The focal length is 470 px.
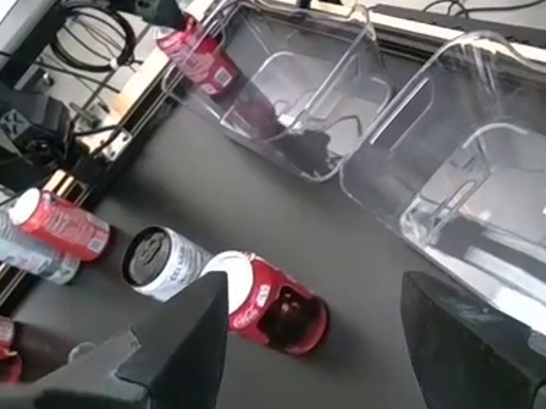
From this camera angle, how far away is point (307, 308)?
41.2 cm

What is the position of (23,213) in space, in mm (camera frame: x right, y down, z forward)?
(-325, 12, 604)

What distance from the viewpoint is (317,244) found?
19.43 inches

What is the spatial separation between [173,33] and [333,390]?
47.7 centimetres

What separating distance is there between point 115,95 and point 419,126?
0.655m

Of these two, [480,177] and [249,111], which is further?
[249,111]

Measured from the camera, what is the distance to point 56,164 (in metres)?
0.699

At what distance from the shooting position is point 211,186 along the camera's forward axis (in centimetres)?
63.2

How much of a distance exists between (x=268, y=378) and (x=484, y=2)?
1.616m

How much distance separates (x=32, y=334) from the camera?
69.3 centimetres

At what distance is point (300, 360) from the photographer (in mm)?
441

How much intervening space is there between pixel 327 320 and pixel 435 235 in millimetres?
128

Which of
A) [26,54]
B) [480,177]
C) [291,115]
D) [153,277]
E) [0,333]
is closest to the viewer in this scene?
[153,277]

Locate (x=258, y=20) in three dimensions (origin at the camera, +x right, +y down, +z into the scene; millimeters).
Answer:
(-23, -296, 758)

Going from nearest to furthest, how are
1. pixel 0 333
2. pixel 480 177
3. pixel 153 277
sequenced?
pixel 153 277
pixel 480 177
pixel 0 333

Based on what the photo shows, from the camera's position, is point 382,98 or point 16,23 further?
point 16,23

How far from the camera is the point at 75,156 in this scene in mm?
730

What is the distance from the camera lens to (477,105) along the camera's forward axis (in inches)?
16.83

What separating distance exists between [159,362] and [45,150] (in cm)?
69.4

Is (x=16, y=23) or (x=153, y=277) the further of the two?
(x=16, y=23)

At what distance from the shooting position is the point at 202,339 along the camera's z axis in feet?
0.272

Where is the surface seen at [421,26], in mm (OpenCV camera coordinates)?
(172, -206, 545)
